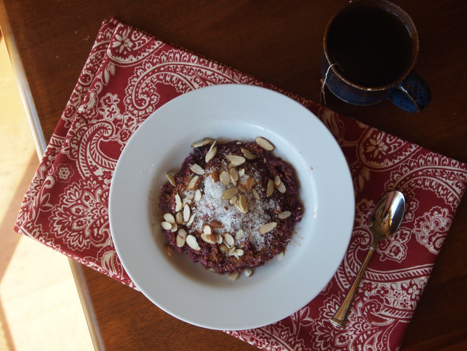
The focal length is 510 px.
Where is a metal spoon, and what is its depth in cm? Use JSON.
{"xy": [379, 232], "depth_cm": 51.8}
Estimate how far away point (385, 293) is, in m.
0.524
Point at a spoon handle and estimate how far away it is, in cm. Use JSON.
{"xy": [352, 291], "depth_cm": 51.1}
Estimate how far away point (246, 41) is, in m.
0.555
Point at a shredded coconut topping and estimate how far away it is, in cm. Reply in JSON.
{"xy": [230, 212], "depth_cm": 48.1}
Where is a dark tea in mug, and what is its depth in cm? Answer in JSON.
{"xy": [370, 45], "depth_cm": 49.0}
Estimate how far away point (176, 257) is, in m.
0.510
